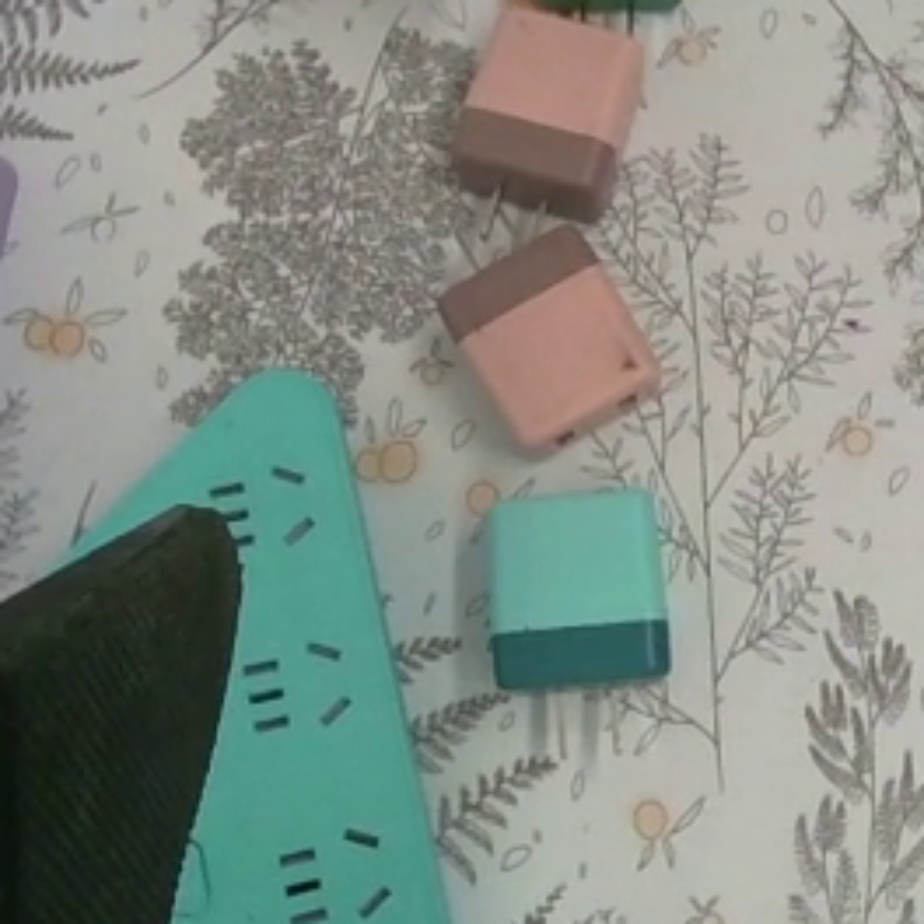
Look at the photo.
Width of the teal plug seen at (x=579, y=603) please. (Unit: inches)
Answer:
Roughly 1.6 inches.
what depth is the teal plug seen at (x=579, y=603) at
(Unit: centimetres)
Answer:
The teal plug seen at (x=579, y=603) sits about 31.8 centimetres away.
